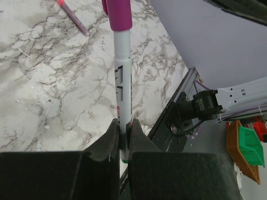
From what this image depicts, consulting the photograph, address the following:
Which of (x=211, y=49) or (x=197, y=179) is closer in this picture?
(x=197, y=179)

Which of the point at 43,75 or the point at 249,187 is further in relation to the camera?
the point at 249,187

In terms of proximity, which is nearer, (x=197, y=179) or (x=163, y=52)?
(x=197, y=179)

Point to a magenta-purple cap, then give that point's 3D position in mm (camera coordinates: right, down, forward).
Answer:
(120, 12), at (-7, -39, 71)

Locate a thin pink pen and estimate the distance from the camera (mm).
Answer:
(73,17), 366 mm

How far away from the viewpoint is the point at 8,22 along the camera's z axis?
0.909 feet

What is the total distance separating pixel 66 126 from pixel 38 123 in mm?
47

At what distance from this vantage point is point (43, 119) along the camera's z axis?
273 millimetres

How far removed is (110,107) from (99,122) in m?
0.048

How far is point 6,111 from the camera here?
241 millimetres

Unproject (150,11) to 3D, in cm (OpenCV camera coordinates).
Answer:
(6.3, -36.8, 65.6)

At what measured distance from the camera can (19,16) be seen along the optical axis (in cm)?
29.2

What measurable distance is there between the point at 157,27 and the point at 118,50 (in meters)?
0.644

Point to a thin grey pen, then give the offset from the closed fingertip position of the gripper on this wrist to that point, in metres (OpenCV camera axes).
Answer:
(123,79), offset (0.000, -0.031, -0.058)

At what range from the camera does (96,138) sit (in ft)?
1.092

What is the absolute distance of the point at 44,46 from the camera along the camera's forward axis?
308 millimetres

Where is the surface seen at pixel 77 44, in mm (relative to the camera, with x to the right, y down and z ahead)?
(-128, -128, 363)

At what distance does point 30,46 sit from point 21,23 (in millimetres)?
46

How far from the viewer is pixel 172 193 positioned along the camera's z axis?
2.9 cm

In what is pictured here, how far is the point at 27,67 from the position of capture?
27.8 cm
